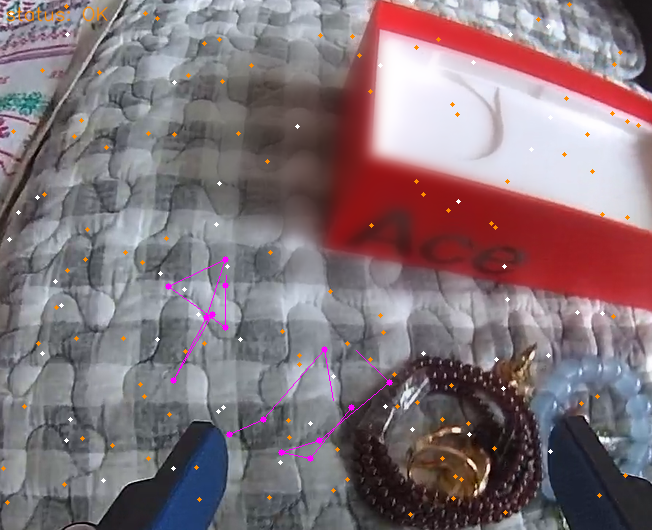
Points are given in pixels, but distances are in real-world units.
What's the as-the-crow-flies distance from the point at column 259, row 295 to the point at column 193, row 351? My estimate is 32 mm.
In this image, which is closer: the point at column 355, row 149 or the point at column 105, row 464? The point at column 105, row 464 is nearer the lens.
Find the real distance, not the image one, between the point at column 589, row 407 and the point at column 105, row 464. Just about 191 mm.
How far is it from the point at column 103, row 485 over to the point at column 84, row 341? Just about 51 mm.
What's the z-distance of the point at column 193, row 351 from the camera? The point at column 193, row 351 sits about 181 mm away.
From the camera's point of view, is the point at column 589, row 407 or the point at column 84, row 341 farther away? The point at column 589, row 407 is farther.
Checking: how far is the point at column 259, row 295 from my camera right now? I'd say 196 mm.
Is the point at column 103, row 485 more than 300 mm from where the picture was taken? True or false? false
